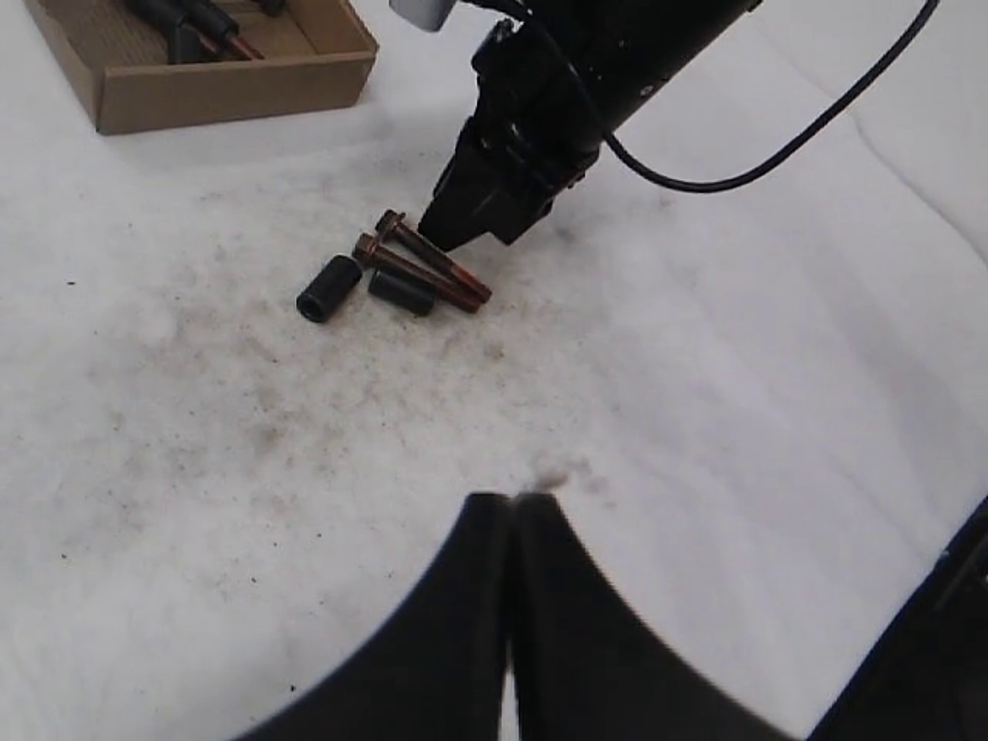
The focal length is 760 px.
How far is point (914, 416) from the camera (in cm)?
54.4
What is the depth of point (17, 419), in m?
0.29
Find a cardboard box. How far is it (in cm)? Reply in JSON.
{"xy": [104, 70], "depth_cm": 35.2}
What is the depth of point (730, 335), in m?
0.51
